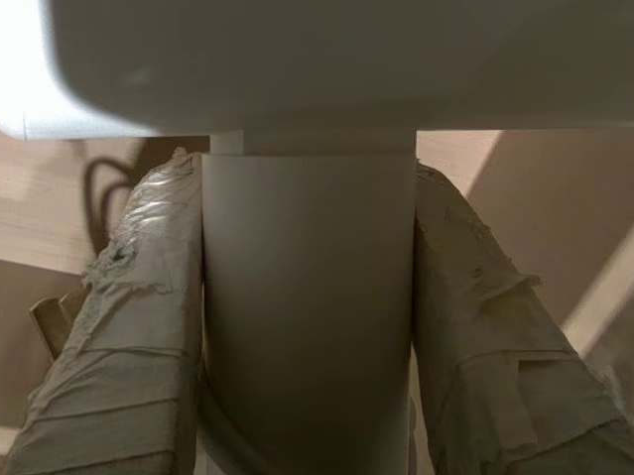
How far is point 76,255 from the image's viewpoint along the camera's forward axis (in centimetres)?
38.3

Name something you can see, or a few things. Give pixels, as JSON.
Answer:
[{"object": "hair dryer", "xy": [365, 7]}]

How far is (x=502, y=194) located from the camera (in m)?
0.361

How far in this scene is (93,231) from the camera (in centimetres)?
37.9

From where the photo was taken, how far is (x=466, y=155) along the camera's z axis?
0.388 metres

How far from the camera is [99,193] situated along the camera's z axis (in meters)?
0.362

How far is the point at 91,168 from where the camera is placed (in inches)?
13.93
